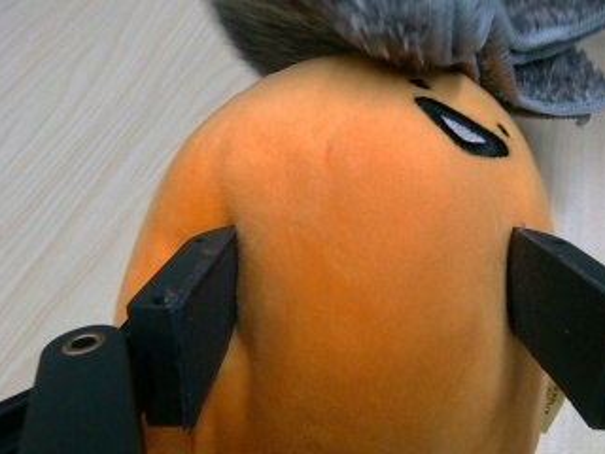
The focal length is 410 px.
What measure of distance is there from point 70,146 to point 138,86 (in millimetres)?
59

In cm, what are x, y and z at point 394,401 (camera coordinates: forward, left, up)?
(8.0, -1.8, -3.5)

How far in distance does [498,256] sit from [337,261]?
35 millimetres

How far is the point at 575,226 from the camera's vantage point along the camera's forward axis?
0.177 meters

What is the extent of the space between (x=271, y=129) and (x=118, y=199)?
0.162 metres

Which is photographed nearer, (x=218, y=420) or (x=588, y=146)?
(x=218, y=420)

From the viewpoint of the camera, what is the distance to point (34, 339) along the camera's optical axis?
19.0 centimetres

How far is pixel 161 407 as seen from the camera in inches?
2.63

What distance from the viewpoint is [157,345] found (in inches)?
2.57

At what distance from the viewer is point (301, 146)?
0.297 feet

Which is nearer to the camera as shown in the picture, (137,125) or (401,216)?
(401,216)

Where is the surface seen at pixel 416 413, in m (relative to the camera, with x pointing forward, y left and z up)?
(0.079, -0.023, -0.037)

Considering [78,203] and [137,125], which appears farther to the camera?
[137,125]

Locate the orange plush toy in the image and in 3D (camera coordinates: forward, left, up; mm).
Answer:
(362, 235), at (83, -12, -2)

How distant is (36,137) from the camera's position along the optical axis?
0.267 meters

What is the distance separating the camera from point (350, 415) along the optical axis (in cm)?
8.1

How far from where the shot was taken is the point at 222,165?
96 millimetres

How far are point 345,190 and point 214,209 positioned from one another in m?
0.032
